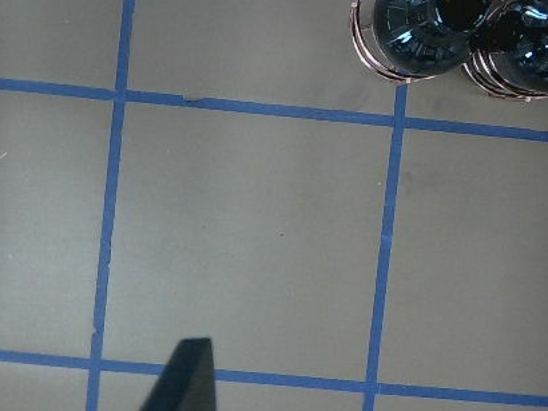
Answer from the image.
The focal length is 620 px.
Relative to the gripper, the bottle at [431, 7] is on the right.
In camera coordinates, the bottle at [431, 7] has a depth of 295 mm.
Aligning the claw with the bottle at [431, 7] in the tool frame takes 25 mm right and 100 mm up.
